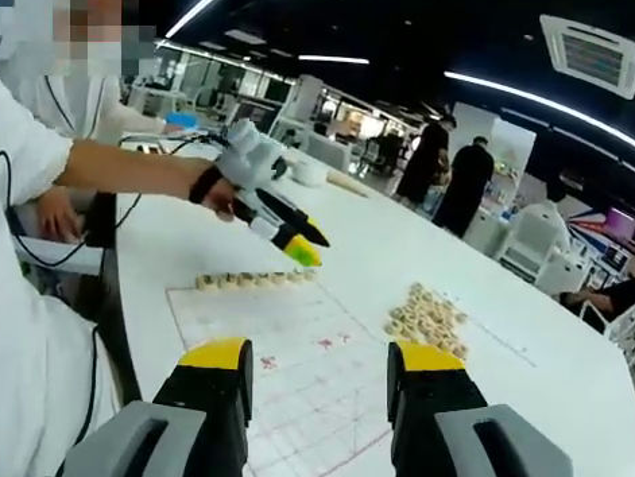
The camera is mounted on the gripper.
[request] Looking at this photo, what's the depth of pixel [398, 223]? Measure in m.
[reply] 1.026
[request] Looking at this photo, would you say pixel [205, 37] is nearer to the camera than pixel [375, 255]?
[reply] no
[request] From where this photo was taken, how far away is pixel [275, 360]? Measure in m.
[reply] 0.304
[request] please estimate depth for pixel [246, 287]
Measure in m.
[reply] 0.406
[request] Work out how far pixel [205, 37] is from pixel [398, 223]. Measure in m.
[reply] 5.993
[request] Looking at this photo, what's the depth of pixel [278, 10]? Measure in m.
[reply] 3.202
